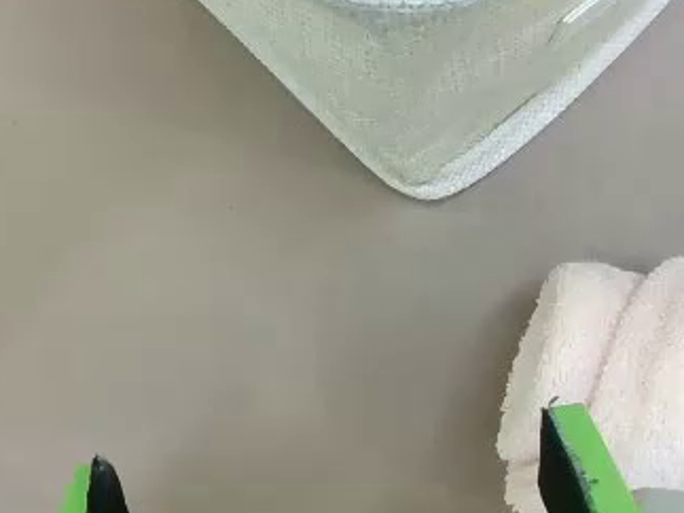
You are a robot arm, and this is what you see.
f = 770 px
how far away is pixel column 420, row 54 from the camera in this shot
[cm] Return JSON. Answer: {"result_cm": 13.2}
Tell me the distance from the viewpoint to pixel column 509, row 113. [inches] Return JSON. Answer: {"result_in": 8.9}
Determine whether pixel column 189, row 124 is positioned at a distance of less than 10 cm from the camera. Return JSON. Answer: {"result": false}
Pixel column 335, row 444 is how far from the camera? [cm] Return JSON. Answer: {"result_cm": 24.7}
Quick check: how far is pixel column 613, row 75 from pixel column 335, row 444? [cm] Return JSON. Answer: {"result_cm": 15.3}
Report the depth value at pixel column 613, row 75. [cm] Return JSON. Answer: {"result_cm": 24.4}
